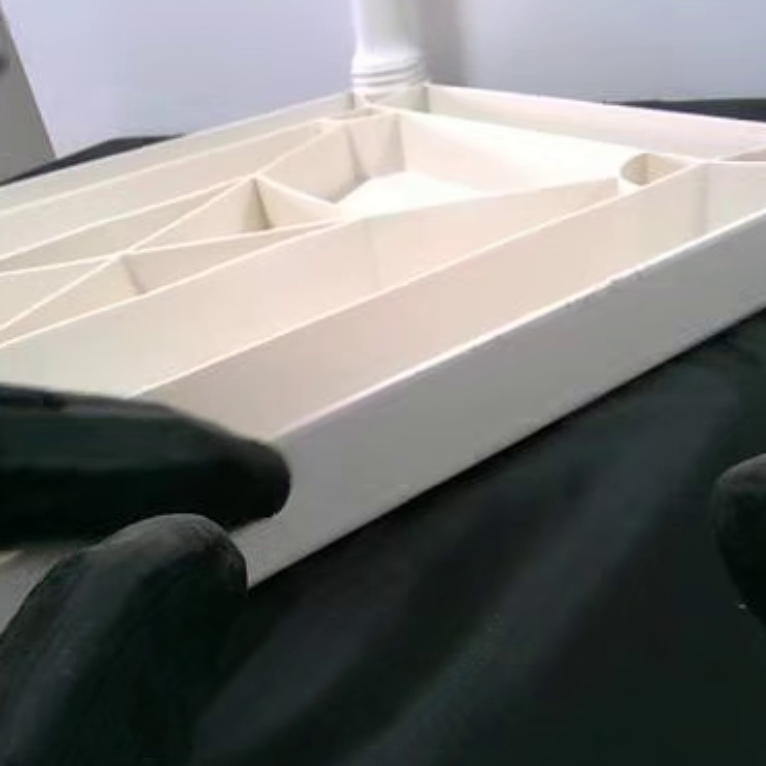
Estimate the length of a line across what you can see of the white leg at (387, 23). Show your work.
Physical size ≈ 4.0 cm
Edge pixels: (354, 25), (414, 22)
Apparent size = √((414 − 354)² + (25 − 22)²) = 60 px
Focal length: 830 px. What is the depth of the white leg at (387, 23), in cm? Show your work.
Distance from the camera = focal length × physical size / apparent size = 830 × 4.0 / 60 = 55.3 cm
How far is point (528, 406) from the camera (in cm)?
24.7
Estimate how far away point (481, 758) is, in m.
0.180
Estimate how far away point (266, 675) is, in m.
0.204
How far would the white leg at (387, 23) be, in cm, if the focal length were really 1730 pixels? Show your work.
Distance from the camera = focal length × physical size / apparent size = 1730 × 4.0 / 60 = 115.3 cm
